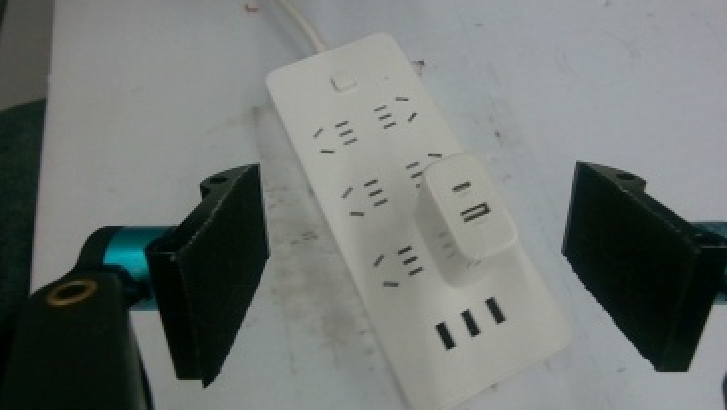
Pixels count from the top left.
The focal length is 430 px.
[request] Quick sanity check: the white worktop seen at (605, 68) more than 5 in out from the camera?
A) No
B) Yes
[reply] B)
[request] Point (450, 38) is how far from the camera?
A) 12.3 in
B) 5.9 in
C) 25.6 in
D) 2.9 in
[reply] A)
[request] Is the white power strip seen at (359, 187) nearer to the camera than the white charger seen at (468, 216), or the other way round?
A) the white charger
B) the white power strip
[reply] A)
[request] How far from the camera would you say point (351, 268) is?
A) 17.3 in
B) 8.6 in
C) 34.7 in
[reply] B)
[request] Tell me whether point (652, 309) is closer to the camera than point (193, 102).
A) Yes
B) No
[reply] A)
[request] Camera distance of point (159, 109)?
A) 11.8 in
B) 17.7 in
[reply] A)
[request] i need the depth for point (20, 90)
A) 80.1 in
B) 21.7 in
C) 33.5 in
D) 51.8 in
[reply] D)
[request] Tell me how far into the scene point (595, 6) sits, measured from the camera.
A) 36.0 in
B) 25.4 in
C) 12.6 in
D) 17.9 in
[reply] C)
